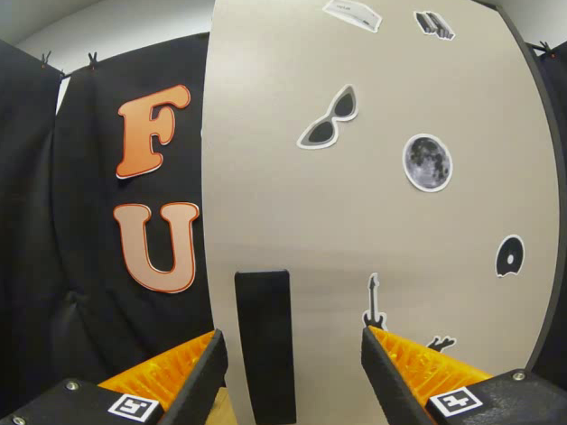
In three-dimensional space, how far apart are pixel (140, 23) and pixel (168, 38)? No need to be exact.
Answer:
0.23 metres
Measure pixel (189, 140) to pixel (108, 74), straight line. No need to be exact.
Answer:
0.52 metres
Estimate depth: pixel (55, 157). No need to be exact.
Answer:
0.81 metres
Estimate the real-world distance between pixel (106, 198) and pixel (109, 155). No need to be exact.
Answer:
0.16 metres
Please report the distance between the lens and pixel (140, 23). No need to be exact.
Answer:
0.88 metres
